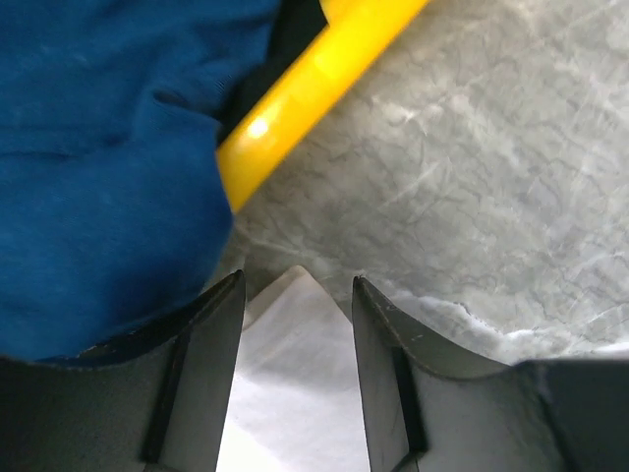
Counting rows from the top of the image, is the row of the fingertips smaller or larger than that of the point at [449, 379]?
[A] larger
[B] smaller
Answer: [B] smaller
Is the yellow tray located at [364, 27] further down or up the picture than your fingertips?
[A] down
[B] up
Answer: [B] up
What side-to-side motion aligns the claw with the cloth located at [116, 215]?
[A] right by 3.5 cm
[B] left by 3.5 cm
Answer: [B] left by 3.5 cm
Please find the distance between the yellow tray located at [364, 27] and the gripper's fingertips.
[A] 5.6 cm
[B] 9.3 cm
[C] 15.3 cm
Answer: [B] 9.3 cm
